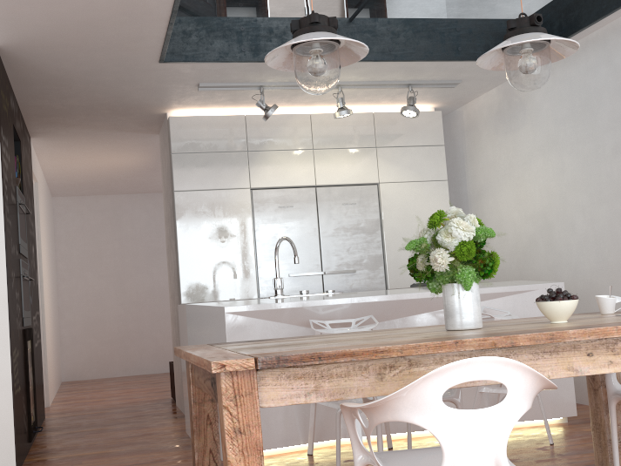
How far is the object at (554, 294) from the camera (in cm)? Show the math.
Opposite edges: (536, 299), (578, 296)
Real span ≈ 15.3 cm
Span in pixels = √((578 - 536)² + (299 - 296)²) = 42 px
Focal length ≈ 770 px
Distance from the camera = focal length · real span / span in pixels = 770 · 15.3 / 42 = 280.5 cm
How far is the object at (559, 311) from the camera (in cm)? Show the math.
Opposite edges: (536, 304), (578, 302)
Real span ≈ 15.2 cm
Span in pixels = √((578 - 536)² + (304 - 302)²) = 42 px
Distance from the camera = focal length · real span / span in pixels = 770 · 15.2 / 42 = 278.7 cm
